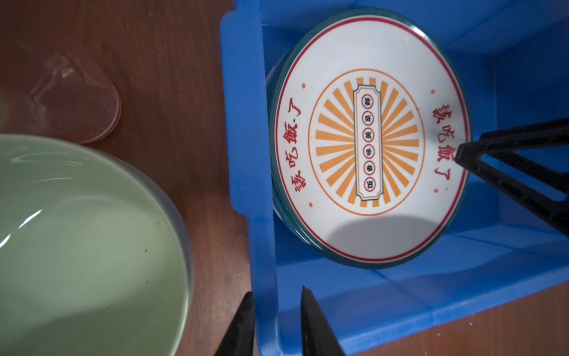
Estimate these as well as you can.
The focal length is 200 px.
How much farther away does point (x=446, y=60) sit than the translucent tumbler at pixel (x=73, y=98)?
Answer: 3.5 centimeters
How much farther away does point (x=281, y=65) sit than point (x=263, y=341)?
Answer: 6.2 centimeters
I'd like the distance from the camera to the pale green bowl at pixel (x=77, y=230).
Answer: 15.7 centimeters
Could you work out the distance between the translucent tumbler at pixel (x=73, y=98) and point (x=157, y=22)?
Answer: 9.0 centimeters
